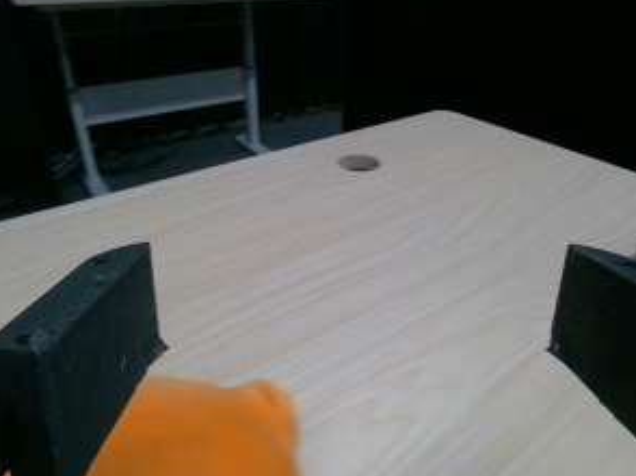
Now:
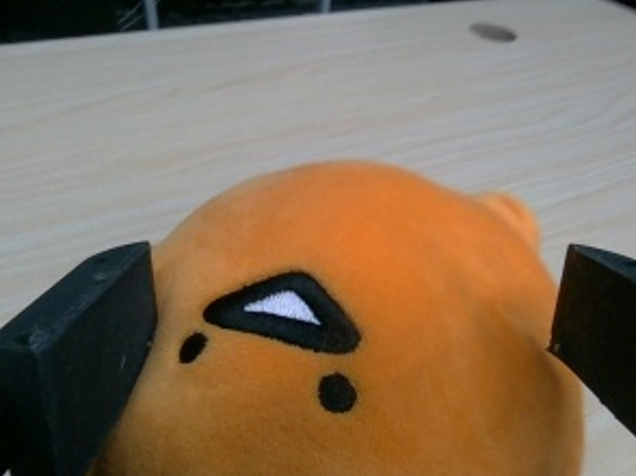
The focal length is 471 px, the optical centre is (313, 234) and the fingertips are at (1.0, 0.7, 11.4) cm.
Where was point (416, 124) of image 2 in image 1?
[276, 270]
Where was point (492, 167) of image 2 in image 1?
[341, 304]
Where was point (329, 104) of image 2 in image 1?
[200, 262]
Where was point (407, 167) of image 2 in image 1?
[259, 319]
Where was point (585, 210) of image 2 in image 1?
[422, 334]
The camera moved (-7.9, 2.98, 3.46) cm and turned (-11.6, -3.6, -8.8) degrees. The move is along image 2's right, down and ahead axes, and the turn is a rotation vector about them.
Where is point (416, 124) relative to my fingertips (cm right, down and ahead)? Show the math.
Same point in image 1: (276, 270)
Lens distortion: small
Corrected for the turn = (276, 270) rotated by (11.6, 3.6, 8.8) degrees = (308, 171)
Shift in x = 308 − 416 = -108 px
Pixels from centre = 308 − 313 = -5 px
Depth = (focal length × move right − pixels from centre × move ahead) / shift = (471 × (-7.9) − (-5) × 3.46) / (-108) = (-3720.9 − (-17.3)) / (-108) = -3703.6 / (-108) = 34.3 cm
Right of the camera = (x − centre x) × depth / focal length = (416 − 313) × 34.3 / 471 = 7.5 cm
Down from the camera = (y − centre y) × depth / focal length = (124 − 234) × 34.3 / 471 = -8.0 cm
Offset = (right, down, depth) − fingertips = (7.5, -8.0, 34.3) − (1.0, 0.7, 11.4) = (6.5, -8.7, 22.9) cm
Between the fingers? no
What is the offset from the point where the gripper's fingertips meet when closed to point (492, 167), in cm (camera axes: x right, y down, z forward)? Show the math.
Same point in image 1: (341, 304)
Lens distortion: small
Corrected for the turn = (341, 304) rotated by (11.6, 3.6, 8.8) degrees = (367, 214)
Shift in x = 367 − 492 = -125 px
Pixels from centre = 367 − 313 = 54 px
Depth = (focal length × move right − pixels from centre × move ahead) / shift = (471 × (-7.9) − 54 × 3.46) / (-125) = (-3720.9 − 186.84) / (-125) = -3907.74 / (-125) = 31.3 cm
Right of the camera = (x − centre x) × depth / focal length = (492 − 313) × 31.3 / 471 = 11.9 cm
Down from the camera = (y − centre y) × depth / focal length = (167 − 234) × 31.3 / 471 = -4.5 cm
Offset = (right, down, depth) − fingertips = (11.9, -4.5, 31.3) − (1.0, 0.7, 11.4) = (10.9, -5.2, 19.9) cm
Between the fingers? no
